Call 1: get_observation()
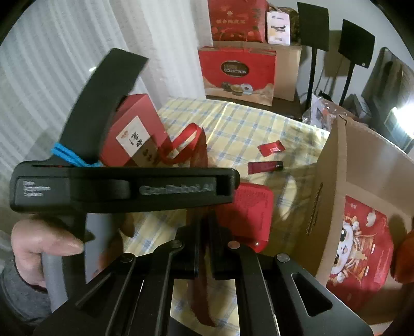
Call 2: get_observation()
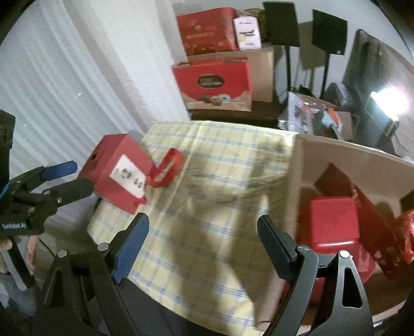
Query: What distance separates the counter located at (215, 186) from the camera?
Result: The camera sees the counter located at (215, 186) at a depth of 30.2 centimeters.
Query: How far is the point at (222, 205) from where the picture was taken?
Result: The distance from the camera to the point at (222, 205) comes out to 27.6 centimeters.
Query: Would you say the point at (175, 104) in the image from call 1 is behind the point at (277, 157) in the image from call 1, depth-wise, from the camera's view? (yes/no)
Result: yes
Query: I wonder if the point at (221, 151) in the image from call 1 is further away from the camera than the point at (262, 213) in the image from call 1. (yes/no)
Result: yes
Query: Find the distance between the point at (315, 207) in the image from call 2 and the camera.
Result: The point at (315, 207) in the image from call 2 is at a depth of 16.0 centimeters.
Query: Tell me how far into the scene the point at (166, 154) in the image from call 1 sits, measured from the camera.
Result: The estimated depth of the point at (166, 154) in the image from call 1 from the camera is 29.2 centimeters.
